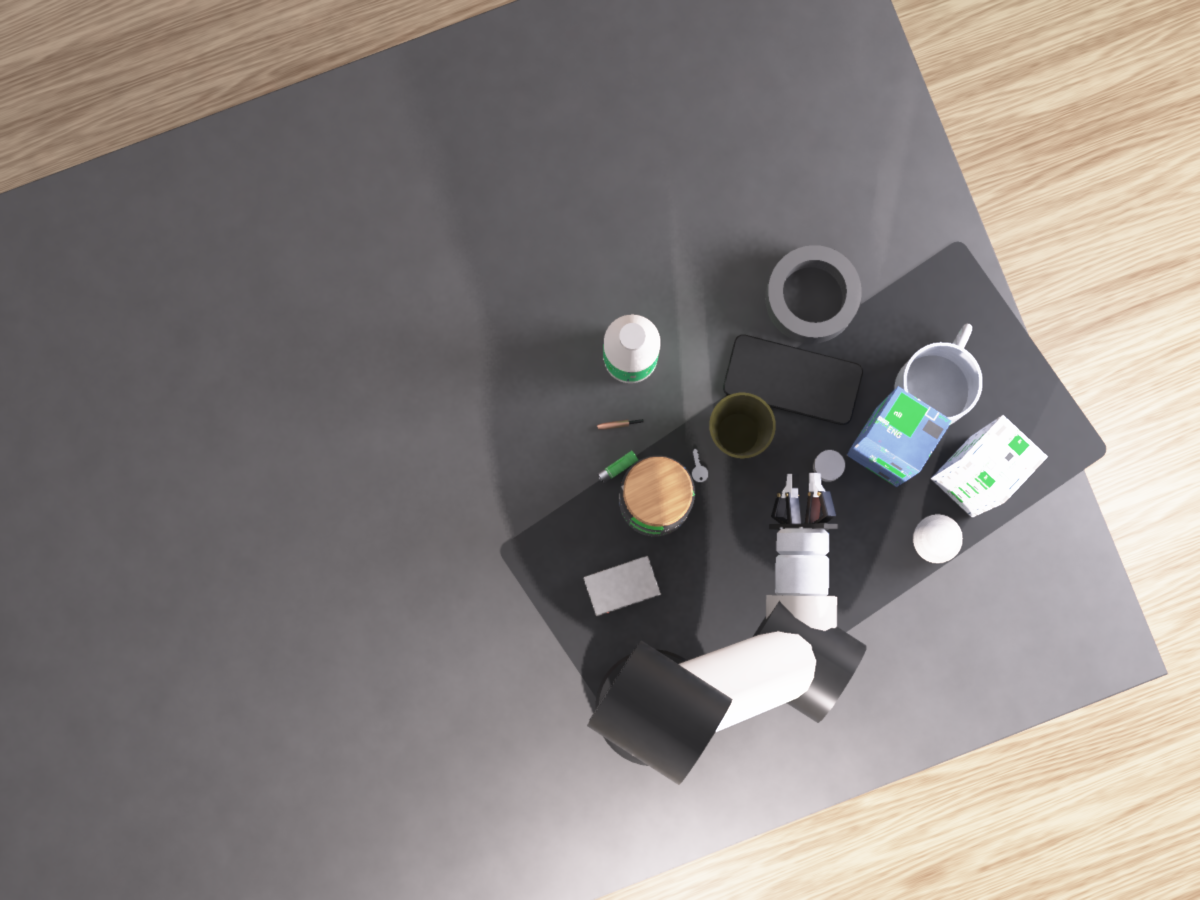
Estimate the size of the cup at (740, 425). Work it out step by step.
True size ≈ 8.2 cm
Endpoints: (709, 425), (775, 425)
Size in pixels = 775 − 709 = 66 px
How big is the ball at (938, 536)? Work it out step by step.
True size ≈ 5.6 cm
Endpoints: (920, 555), (954, 521)
Size in pixels = √((954 − 920)² + (555 − 521)²) = 48 px
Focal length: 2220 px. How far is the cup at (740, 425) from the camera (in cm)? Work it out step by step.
Distance = focal length × true size ÷ size in pixels = 2220 × 8.2 ÷ 66 = 275.8 cm
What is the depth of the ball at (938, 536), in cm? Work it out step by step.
Distance = focal length × true size ÷ size in pixels = 2220 × 5.6 ÷ 48 = 259.0 cm
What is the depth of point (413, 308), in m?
2.684
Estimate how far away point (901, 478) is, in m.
2.584
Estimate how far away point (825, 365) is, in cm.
266.9
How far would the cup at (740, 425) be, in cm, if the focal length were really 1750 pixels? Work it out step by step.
Distance = focal length × true size ÷ size in pixels = 1750 × 8.2 ÷ 66 = 217.4 cm
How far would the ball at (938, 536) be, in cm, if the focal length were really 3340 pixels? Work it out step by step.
Distance = focal length × true size ÷ size in pixels = 3340 × 5.6 ÷ 48 = 389.7 cm
